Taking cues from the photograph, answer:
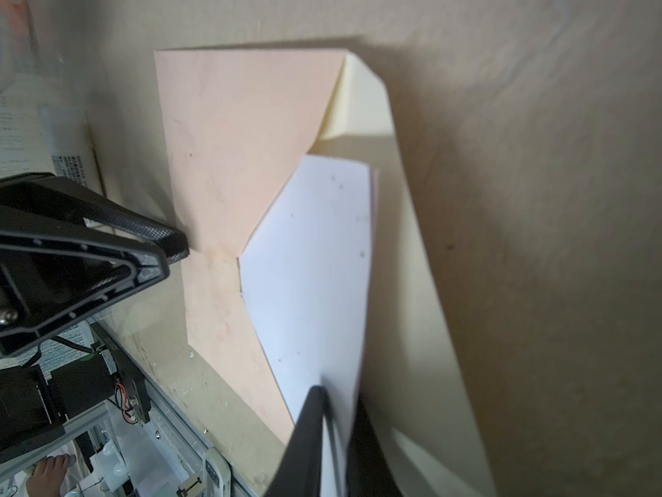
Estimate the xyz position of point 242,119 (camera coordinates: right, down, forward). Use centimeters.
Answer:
(-2.9, -4.0, 9.2)

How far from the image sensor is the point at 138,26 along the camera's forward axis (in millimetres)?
125

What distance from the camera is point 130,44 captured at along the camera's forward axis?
13.4 cm

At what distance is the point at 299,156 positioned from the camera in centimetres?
7.8

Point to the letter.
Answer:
(313, 258)

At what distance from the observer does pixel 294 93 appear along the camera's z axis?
7.5cm

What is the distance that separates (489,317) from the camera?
0.065 metres

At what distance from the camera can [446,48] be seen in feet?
0.177

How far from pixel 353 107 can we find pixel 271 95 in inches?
1.15

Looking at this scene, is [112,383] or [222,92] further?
[112,383]

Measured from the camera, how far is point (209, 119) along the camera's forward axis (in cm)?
10.4

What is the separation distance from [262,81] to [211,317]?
0.120 metres

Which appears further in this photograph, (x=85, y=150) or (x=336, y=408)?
(x=85, y=150)

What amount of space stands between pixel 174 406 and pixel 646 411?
328mm

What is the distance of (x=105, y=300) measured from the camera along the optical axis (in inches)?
5.27

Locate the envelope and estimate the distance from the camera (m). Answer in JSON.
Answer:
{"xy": [236, 150], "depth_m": 0.098}

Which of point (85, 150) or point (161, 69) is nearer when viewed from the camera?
point (161, 69)

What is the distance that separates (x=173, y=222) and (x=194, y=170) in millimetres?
47

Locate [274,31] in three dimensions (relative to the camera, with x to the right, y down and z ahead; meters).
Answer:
(-0.016, -0.056, 0.076)
